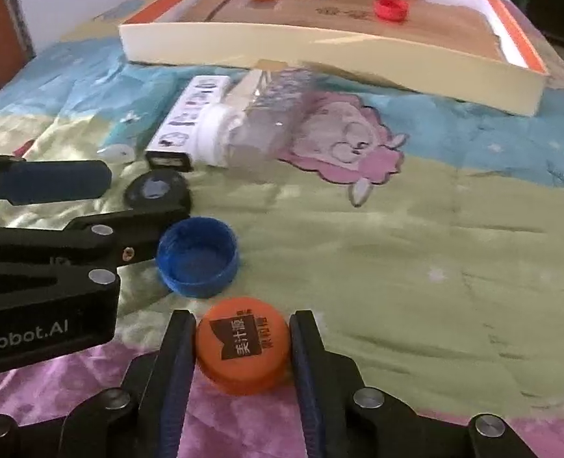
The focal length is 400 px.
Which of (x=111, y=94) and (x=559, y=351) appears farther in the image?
(x=111, y=94)

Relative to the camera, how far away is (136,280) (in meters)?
0.147

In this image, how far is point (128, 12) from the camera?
366 millimetres

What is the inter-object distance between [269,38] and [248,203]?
125 mm

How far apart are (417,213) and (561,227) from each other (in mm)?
78

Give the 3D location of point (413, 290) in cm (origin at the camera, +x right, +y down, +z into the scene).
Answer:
(4.9, 2.3, 14.3)

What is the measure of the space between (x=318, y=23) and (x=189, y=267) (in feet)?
0.804

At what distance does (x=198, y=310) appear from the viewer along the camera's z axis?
13.9 cm

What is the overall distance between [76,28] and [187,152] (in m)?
0.298

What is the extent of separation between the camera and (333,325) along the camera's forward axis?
0.441 ft

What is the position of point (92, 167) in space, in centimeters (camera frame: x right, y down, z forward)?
(-8.8, -2.9, 17.2)

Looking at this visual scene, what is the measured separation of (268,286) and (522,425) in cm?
10.5

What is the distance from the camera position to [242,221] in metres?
0.167

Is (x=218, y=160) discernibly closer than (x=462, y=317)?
No

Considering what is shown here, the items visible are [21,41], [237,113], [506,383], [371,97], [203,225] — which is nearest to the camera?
[506,383]

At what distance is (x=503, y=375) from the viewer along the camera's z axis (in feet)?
0.388

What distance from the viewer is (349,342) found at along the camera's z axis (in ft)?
0.426

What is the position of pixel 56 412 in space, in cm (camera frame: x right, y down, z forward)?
(-7.5, 6.3, 11.0)

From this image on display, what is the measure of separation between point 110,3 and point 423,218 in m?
0.445

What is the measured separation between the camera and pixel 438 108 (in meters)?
0.218

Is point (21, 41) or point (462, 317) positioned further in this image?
point (21, 41)

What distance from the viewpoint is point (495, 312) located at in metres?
0.135

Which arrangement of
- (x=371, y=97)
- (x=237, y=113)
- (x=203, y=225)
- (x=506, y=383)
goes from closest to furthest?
(x=506, y=383), (x=203, y=225), (x=237, y=113), (x=371, y=97)
